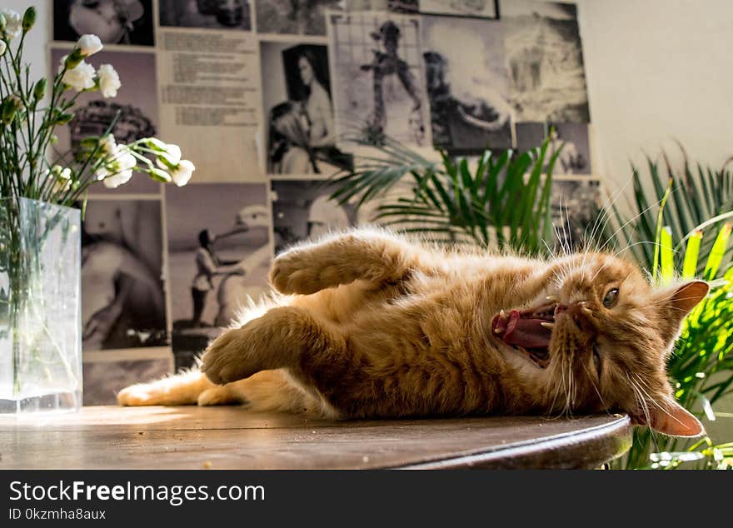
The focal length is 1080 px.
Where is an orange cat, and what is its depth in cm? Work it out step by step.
Position in the image: (446, 337)
Endpoints: (122, 391), (675, 333)
Apparent size = sqrt((675 - 122)^2 + (391 - 333)^2) = 556 px
Physical size ≈ 52.0 cm
Distance from the camera = focal length * physical size / apparent size = 1080 * 52.0 / 556 = 101.0 cm
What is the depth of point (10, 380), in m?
1.058
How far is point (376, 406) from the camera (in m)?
0.971
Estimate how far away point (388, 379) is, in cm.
97.6
